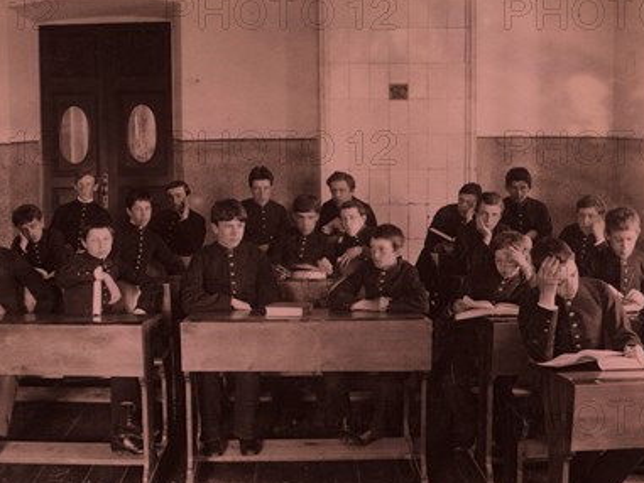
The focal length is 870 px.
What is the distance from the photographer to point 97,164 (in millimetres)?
7587

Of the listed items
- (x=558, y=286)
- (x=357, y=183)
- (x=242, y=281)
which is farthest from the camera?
(x=357, y=183)

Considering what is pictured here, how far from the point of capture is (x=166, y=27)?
7.41 m

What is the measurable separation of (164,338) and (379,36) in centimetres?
343

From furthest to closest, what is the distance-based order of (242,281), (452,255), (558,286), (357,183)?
(357,183), (452,255), (242,281), (558,286)

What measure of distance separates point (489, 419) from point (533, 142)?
3885 millimetres

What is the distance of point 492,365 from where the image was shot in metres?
3.62

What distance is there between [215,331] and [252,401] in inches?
18.5

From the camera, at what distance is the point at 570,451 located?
2.97 m

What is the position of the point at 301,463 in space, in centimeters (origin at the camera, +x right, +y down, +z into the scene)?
(-9, 103, 407)

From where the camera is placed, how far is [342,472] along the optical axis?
3963mm

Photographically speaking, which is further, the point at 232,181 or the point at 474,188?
the point at 232,181

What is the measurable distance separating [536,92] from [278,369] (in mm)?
4306

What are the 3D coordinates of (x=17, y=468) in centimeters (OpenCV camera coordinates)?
(-138, 103, 400)

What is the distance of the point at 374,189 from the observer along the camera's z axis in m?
6.98

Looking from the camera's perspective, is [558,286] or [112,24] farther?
[112,24]

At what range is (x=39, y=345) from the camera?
3.65m

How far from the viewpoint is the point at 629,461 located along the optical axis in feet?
10.6

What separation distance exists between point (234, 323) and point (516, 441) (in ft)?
4.17

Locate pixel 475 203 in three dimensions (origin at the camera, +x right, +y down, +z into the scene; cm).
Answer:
(100, -25, 565)

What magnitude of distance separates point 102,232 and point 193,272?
49 centimetres

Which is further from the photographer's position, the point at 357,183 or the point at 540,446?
the point at 357,183

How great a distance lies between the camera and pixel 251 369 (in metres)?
3.70
